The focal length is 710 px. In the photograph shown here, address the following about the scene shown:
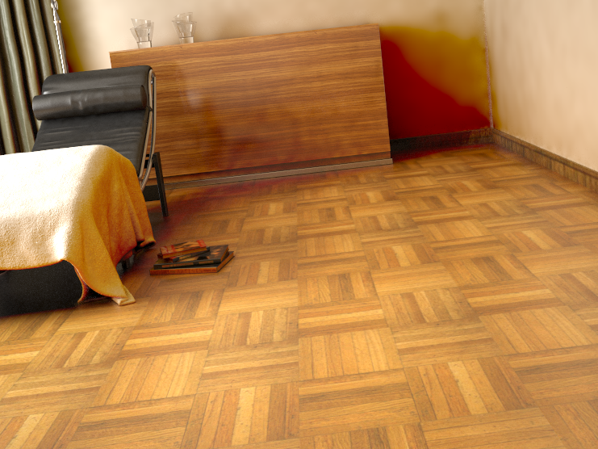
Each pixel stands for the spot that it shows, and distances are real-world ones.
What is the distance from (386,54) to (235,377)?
3.39 metres

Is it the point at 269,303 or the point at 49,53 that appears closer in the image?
the point at 269,303

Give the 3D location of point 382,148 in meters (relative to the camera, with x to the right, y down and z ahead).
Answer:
(0.53, -0.48, 4.53)

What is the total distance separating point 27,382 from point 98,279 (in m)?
0.56

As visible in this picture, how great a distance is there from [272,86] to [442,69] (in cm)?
125

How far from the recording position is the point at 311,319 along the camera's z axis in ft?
7.22

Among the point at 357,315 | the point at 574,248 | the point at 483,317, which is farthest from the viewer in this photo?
the point at 574,248

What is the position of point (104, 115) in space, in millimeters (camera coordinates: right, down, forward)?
(-1025, -579, 3782)

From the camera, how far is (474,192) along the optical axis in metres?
3.54

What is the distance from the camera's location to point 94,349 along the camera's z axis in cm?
219

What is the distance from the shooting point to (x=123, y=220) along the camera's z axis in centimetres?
289

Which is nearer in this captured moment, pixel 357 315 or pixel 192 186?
pixel 357 315

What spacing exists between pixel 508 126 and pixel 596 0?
163cm

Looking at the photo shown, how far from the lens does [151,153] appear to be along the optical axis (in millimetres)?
3766

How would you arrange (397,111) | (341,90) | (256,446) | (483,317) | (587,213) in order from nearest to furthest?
1. (256,446)
2. (483,317)
3. (587,213)
4. (341,90)
5. (397,111)

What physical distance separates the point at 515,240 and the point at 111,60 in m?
2.80

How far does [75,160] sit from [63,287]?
50 cm

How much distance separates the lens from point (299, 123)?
176 inches

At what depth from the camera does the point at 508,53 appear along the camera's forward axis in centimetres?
433

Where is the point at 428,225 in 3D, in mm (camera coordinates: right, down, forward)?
(555, 5, 3050)

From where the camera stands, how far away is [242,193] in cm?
419

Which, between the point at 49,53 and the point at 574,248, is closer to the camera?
the point at 574,248

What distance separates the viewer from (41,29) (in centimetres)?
447
